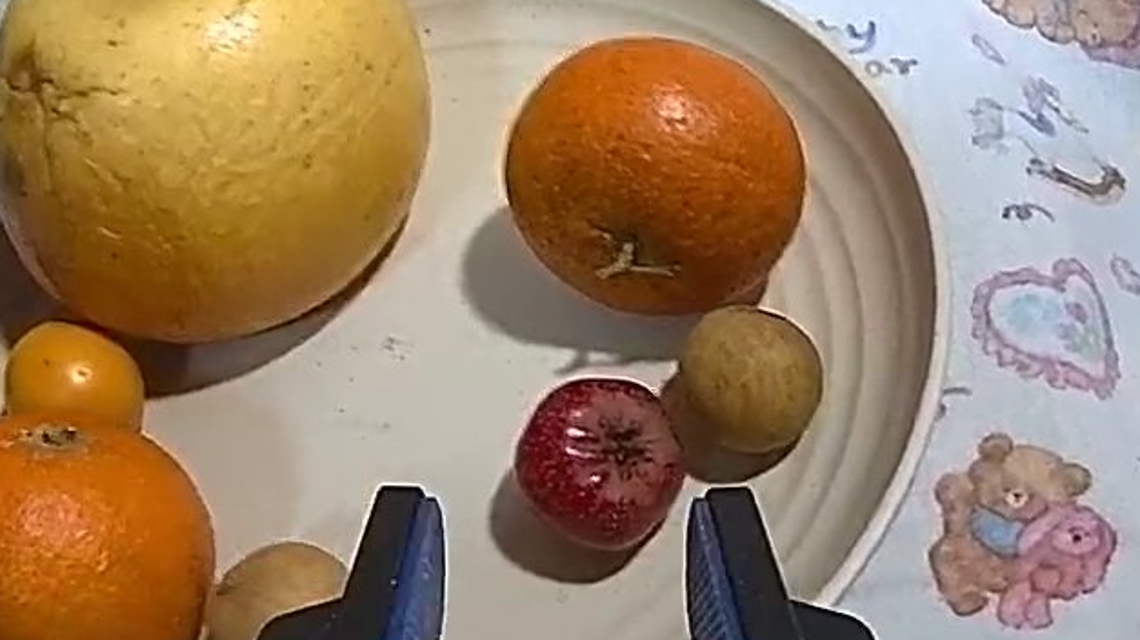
[request] Would the small brown round fruit at (751, 380) take up less room on the table than the smooth round orange fruit at (651, 159)?
[reply] yes
[request] Which word should not go in the gap of 'in real life, the smooth round orange fruit at (651, 159) is ___ than the small brown round fruit at (751, 380)', bigger or smaller?
[reply] smaller
